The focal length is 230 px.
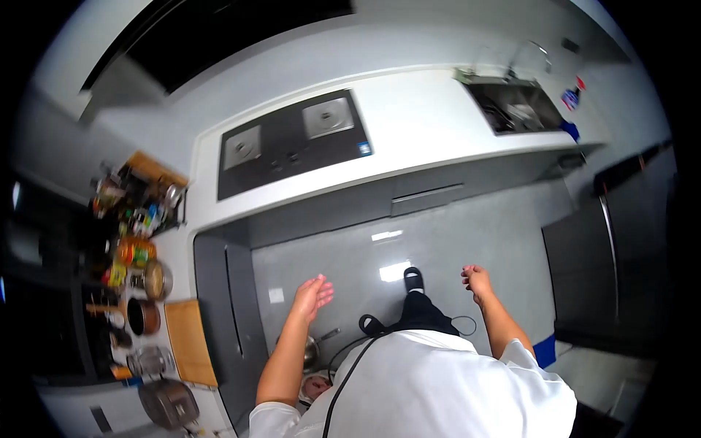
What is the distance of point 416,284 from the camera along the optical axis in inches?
54.59

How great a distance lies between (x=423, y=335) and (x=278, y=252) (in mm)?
1415

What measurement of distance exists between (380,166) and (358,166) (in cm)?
9.2

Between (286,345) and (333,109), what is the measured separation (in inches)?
37.77

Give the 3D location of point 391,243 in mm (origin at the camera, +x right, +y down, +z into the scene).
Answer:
(341, 95, 1510)

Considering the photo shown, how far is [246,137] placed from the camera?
981 mm

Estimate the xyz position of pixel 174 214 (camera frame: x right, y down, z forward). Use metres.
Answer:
(-0.918, -0.083, 0.986)

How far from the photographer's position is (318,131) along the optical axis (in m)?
0.92

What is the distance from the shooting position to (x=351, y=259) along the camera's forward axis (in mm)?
1527

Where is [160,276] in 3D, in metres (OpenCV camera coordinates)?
(-0.904, 0.235, 0.835)

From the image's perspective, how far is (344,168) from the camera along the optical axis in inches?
35.03

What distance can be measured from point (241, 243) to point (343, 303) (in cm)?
87.4

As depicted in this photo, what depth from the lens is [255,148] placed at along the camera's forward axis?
0.98 m

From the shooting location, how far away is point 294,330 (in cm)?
49.1

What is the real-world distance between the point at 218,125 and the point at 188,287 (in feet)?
2.95

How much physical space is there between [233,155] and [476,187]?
150.8 cm

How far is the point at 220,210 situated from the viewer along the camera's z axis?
0.93 metres

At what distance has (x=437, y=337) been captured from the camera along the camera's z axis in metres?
0.43
